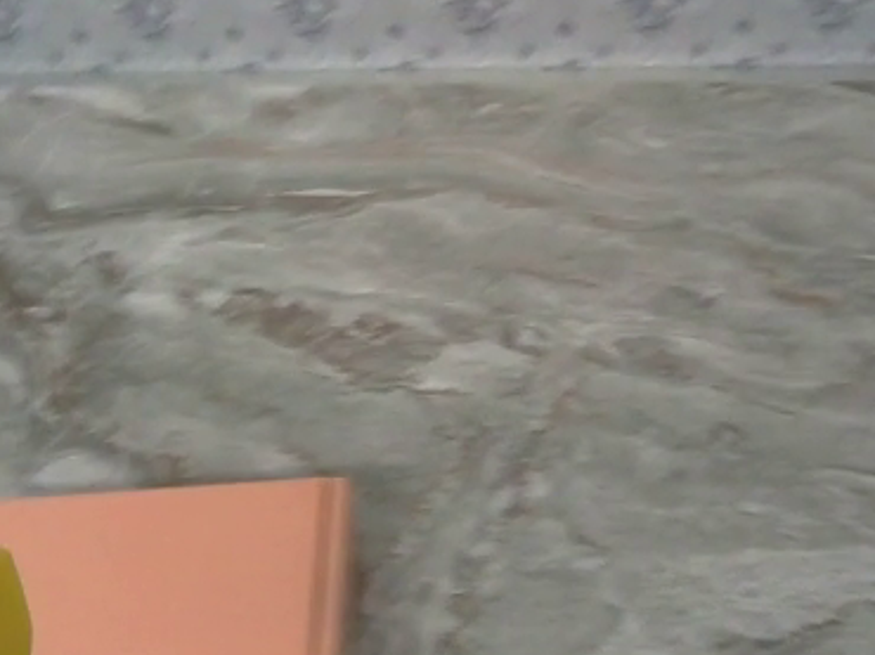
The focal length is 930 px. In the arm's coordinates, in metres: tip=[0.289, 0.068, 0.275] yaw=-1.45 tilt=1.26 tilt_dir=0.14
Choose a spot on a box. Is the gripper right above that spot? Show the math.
Box: at (169, 623)
Going straight down, the gripper lands: below the picture
Error right in the picture ≈ -0.125 m
Error up in the picture ≈ 0.099 m
Picture right, in the arm's axes = (cos(yaw), sin(yaw)) = (cos(-1.45), sin(-1.45)) = (0.121, -0.993)
Picture up, in the arm's axes = (-sin(yaw), cos(yaw)) = (0.993, 0.121)
Move = error right · picture right + error up · picture up = -0.125 · (0.121, -0.993) + 0.099 · (0.993, 0.121) = (0.083, 0.136) m
Goal = tip + move = (0.289, 0.068) + (0.083, 0.136) = (0.372, 0.204) m
Distance to move = √(0.083² + 0.136²) = 0.159 m
Lined up (within 0.02 m)? 0.159 ≥ 0.02, so no
